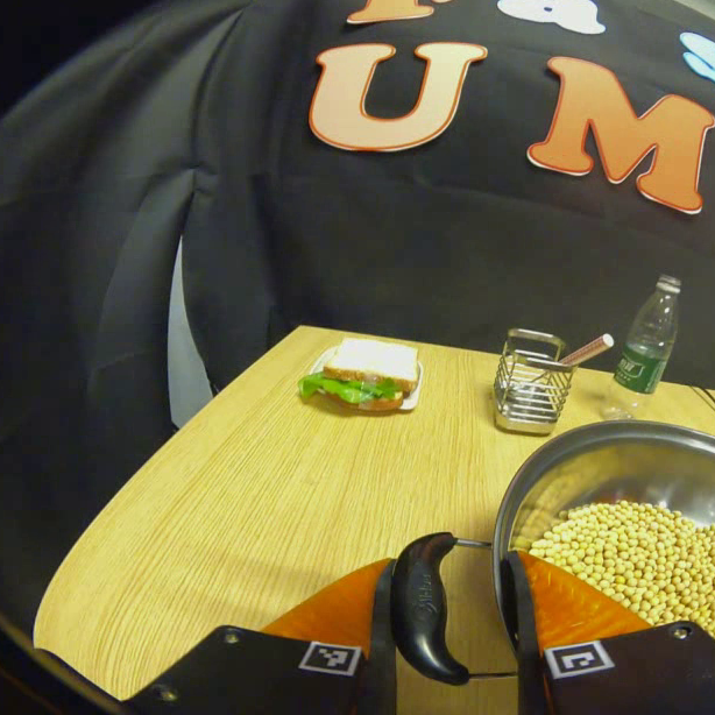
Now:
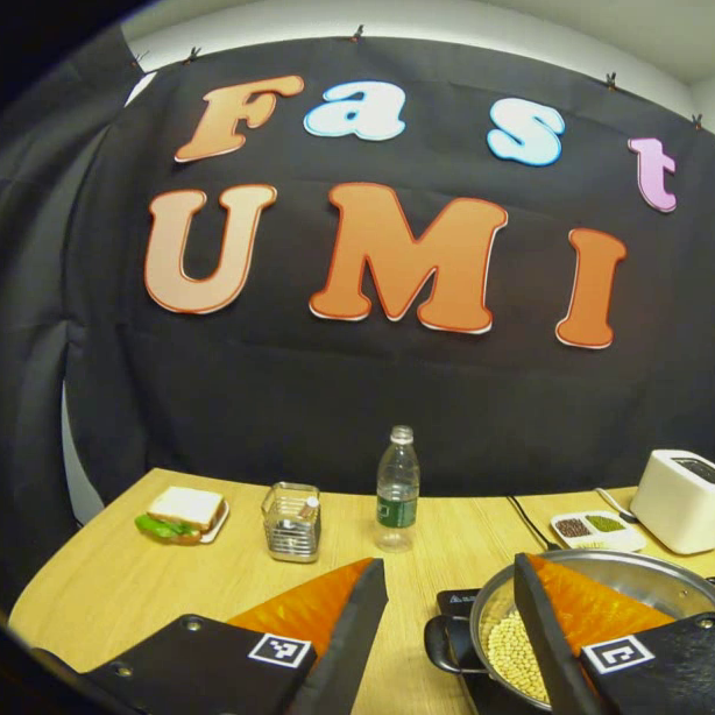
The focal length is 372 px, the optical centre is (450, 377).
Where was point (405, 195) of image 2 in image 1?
[623, 79]
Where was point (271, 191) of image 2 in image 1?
[481, 49]
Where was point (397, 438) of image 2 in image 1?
[667, 285]
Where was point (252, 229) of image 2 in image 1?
[459, 79]
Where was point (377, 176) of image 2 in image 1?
[591, 59]
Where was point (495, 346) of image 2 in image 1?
[700, 231]
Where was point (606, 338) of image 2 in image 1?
out of view
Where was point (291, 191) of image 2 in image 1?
[501, 54]
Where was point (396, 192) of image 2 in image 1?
[615, 74]
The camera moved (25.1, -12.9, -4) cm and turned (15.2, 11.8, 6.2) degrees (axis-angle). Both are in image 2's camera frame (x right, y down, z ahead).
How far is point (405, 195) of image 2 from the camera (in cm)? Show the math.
Same point in image 1: (623, 79)
Lens distortion: too large to triangulate
Depth ~ 67.8 cm
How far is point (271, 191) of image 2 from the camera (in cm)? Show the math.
Same point in image 1: (481, 49)
Lens distortion: too large to triangulate
Depth ~ 61.5 cm
